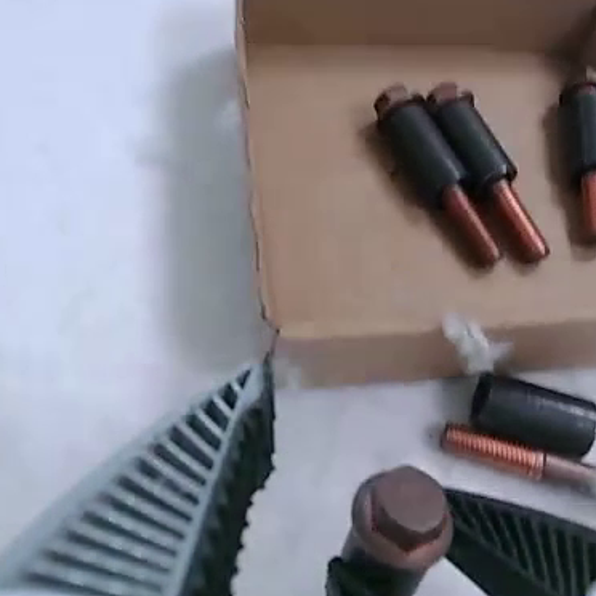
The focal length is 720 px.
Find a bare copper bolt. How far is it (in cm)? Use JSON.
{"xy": [526, 460], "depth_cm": 21.3}
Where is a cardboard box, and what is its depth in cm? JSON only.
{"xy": [362, 276], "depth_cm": 24.8}
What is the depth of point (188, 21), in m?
0.311
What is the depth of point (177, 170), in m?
0.264
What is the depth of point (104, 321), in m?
0.228
